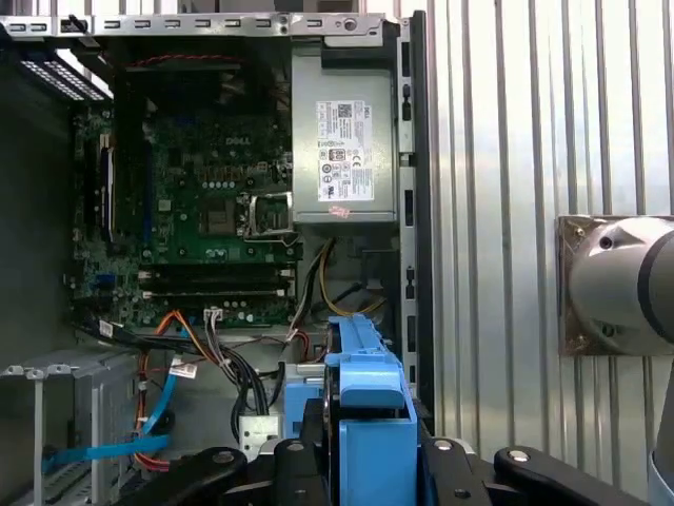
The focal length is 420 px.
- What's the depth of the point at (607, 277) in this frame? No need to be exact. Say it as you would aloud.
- forty-one centimetres
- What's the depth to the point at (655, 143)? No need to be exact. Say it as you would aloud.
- forty-eight centimetres
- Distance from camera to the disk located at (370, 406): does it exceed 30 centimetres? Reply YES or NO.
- NO
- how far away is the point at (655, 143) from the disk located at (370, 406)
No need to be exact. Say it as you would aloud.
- fifty-four centimetres
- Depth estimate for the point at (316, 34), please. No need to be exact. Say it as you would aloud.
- twenty-nine centimetres
